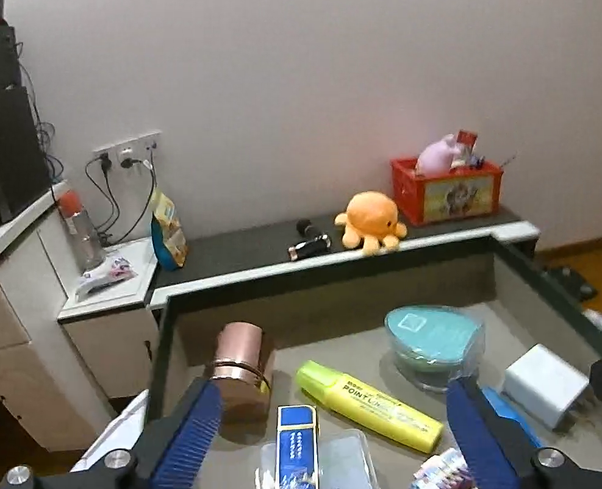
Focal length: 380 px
1. Point (145, 172) is it farther from camera than point (564, 466)? Yes or no?
Yes
2. Tell me how far it is between point (145, 172) and point (308, 384). Give it in millimeters. No need to be exact.
1087 millimeters
3. Where along the depth axis is point (43, 222), counting from the camera? Give it in millimeters. No need to be exact.
920 millimeters
4. Does point (556, 120) sit beyond the 530 millimeters mark from the camera? Yes or no?
Yes
5. I need the actual distance from point (556, 120) to point (43, 222), not the on-screen one. Give it in millimeters. No need to be exact.
1894 millimeters
6. Point (308, 384) vs point (273, 335): is the first one farther from the camera? Yes or no?
No
7. Depth estimate for point (42, 358), please. Give it in millimeters. No need to be exact.
781 millimeters
